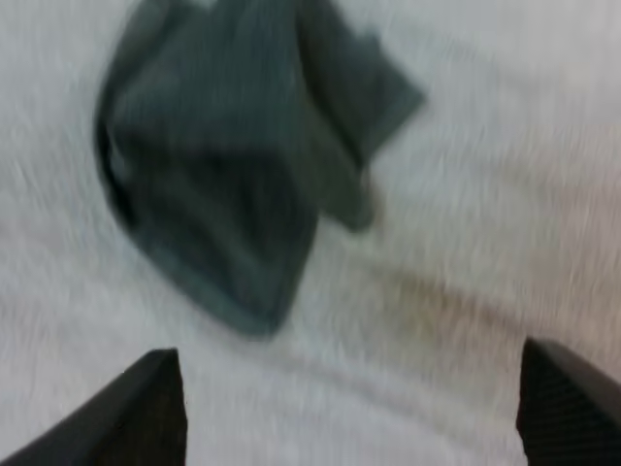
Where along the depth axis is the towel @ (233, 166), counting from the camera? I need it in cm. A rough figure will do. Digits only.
28
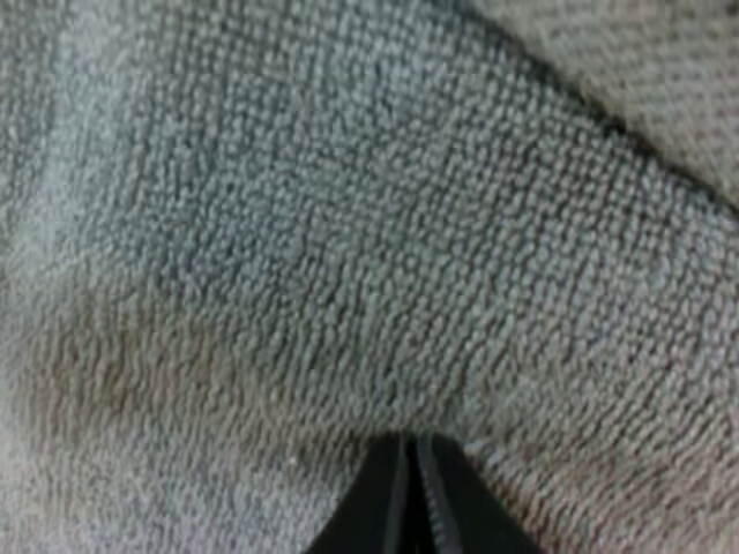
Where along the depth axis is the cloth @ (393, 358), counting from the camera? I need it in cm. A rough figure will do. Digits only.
12
